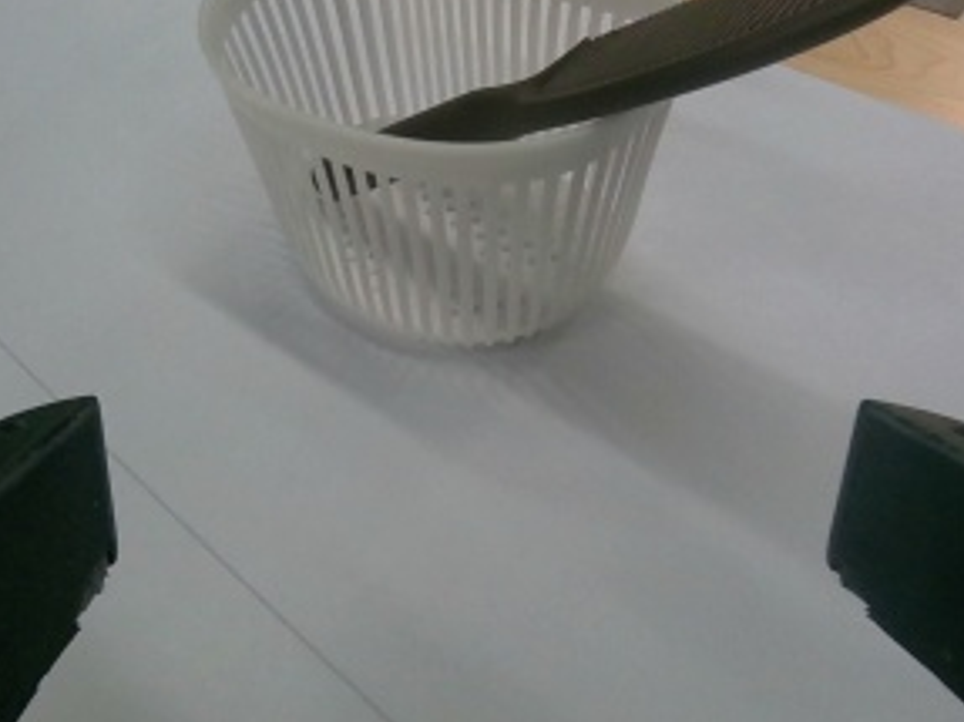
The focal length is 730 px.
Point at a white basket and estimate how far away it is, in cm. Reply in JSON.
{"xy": [458, 256], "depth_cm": 20.6}
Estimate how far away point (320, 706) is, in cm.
20.0
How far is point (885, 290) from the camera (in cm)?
24.8
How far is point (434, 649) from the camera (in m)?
0.204
